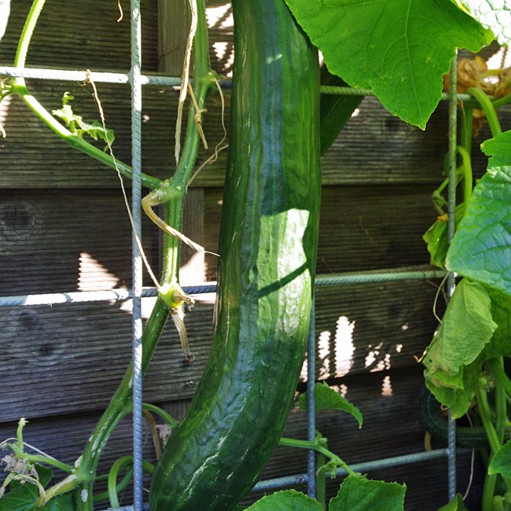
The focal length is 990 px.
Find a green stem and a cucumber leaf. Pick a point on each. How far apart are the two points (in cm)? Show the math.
Green stem: pixel (111, 415), depth ≈ 70.0 cm
Cucumber leaf: pixel (461, 332), depth ≈ 74.2 cm
Gap in the image plane ≈ 26.2 cm
Depth gap = 74.2 - 70.0 = 4.2 cm
Total distance = sqrt(gap in the image plane^2 + depth gap^2) = sqrt(26.2^2 + 4.2^2) = 26.5 cm
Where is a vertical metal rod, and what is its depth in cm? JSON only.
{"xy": [450, 276], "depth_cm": 80.3}
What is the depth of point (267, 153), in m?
0.669
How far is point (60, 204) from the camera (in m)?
0.799
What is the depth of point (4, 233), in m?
0.786
